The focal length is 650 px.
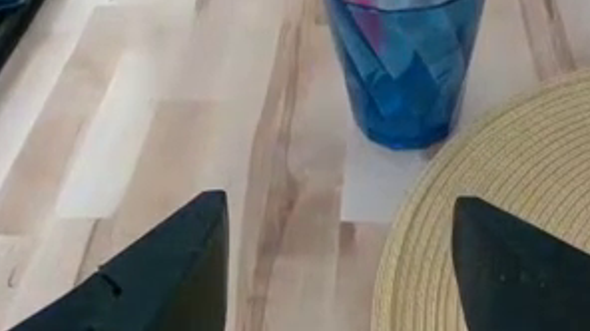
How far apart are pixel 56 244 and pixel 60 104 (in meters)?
0.122

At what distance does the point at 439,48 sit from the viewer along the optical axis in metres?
0.320

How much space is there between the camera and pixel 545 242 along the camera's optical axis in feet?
0.287

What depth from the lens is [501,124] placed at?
38.4 cm

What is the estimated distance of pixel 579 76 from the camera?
400 mm

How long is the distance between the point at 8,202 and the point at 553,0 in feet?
1.289

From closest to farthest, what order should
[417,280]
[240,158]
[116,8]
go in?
[417,280]
[240,158]
[116,8]

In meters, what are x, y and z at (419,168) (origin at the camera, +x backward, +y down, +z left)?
(-0.378, 0.001, -0.072)

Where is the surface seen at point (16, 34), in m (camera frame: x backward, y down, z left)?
(-0.511, -0.106, 0.225)

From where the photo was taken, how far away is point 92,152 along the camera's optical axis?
42.2 cm

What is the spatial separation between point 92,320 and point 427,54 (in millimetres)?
281

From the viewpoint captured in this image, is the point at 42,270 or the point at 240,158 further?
the point at 240,158

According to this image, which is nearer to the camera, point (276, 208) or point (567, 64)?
point (276, 208)

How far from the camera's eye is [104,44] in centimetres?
49.5

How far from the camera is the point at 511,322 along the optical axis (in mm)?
86

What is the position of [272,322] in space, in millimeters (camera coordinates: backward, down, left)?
(-331, 78, 12)

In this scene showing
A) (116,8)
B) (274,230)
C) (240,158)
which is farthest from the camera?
(116,8)

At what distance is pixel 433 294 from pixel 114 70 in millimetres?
283

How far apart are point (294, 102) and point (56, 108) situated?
17.1 cm

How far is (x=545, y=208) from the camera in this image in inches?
13.65

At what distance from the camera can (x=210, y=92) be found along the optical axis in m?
0.443

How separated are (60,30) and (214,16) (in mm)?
128

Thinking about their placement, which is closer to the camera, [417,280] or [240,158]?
[417,280]
